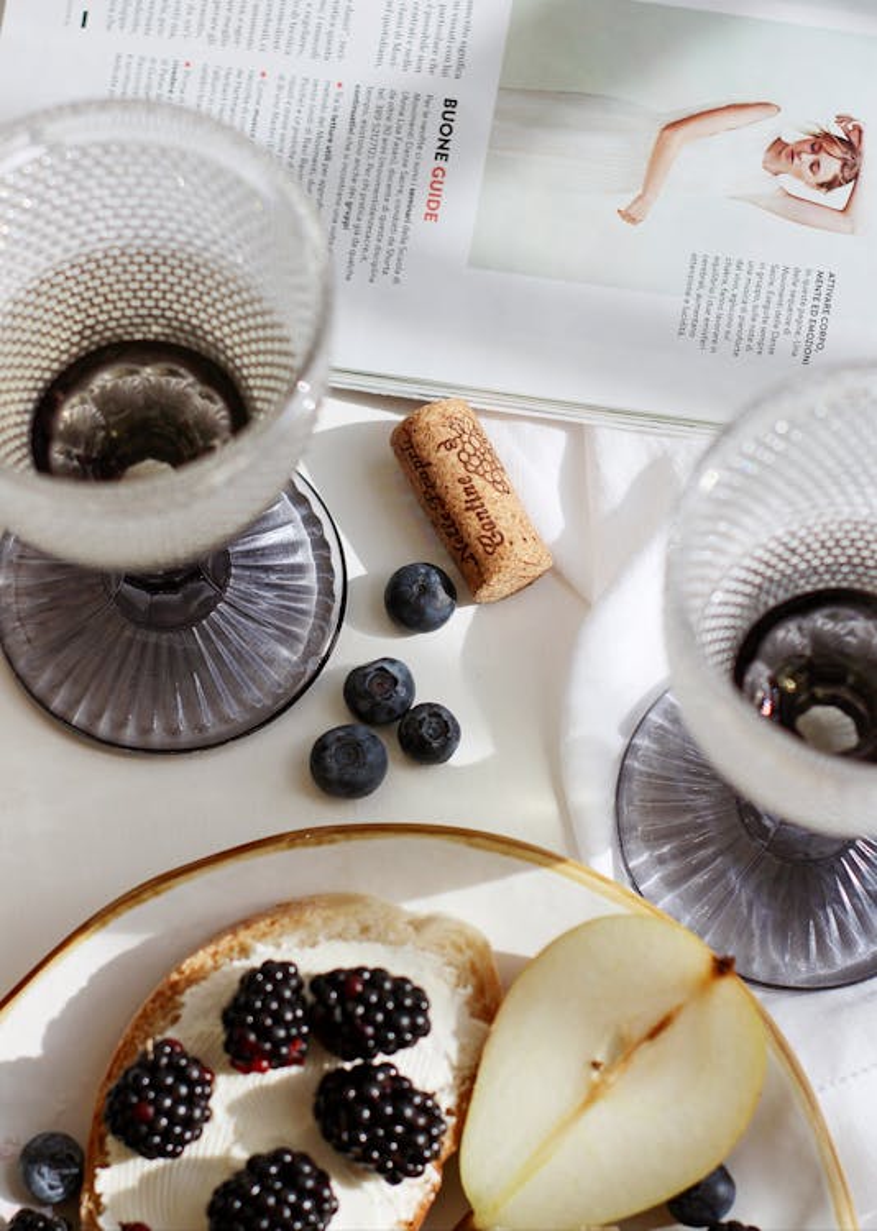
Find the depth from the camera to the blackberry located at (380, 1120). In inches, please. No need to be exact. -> 16
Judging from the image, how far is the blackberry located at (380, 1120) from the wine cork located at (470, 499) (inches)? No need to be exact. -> 5
